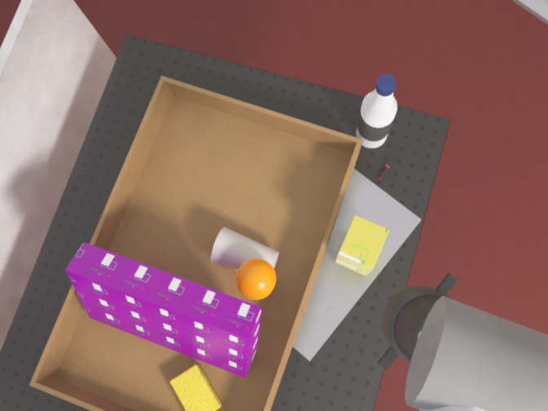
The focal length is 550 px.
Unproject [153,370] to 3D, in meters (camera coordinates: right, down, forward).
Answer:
(-0.219, 0.301, 1.006)

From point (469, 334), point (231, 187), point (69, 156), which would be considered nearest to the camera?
point (469, 334)

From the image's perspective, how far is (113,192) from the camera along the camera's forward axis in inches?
39.69

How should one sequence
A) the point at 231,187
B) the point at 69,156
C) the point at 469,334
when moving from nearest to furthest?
the point at 469,334 < the point at 231,187 < the point at 69,156

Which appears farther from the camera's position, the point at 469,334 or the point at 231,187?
the point at 231,187

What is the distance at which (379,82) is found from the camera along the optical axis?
2.787 ft

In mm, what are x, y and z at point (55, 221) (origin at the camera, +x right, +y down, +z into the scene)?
(-429, 31, 1083)

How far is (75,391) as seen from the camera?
3.203ft

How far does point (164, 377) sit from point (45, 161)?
0.526 m

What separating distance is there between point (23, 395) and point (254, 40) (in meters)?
1.350

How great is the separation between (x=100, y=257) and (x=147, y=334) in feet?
0.592

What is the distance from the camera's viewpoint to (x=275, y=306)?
1015 mm

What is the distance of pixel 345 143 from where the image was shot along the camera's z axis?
3.347 feet

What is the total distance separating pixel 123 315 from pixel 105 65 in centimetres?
65.0

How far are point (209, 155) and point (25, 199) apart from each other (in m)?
0.400

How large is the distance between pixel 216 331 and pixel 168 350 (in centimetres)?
21.5

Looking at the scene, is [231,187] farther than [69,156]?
No

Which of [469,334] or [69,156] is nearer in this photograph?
[469,334]

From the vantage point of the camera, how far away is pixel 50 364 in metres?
0.979

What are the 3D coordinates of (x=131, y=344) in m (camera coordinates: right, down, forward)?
(-0.263, 0.256, 1.019)

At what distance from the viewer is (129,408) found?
99.6 cm

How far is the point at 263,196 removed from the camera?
1.060 metres

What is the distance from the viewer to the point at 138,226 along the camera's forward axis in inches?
41.95
